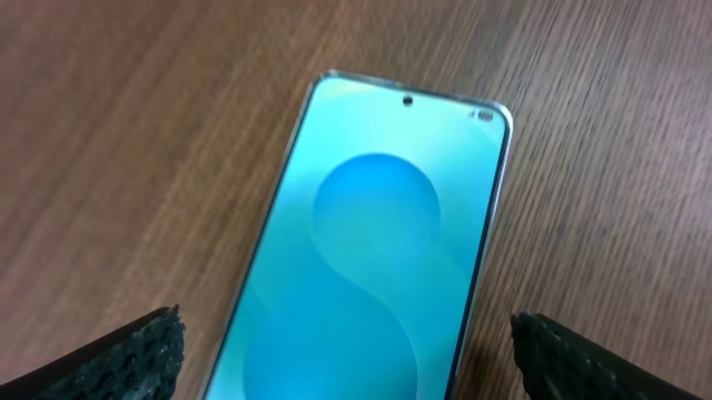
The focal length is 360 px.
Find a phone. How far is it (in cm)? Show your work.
Location: (347, 329)
Opposite edges: (261, 229), (477, 280)
Apparent size = sqrt((477 - 261)^2 + (280 - 229)^2) = 222 px
Actual size ≈ 6.8 cm
Depth = focal length * actual size / apparent size = 360 * 6.8 / 222 = 11.0 cm
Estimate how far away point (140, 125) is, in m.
0.138
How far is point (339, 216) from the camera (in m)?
0.114
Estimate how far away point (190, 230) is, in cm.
12.6
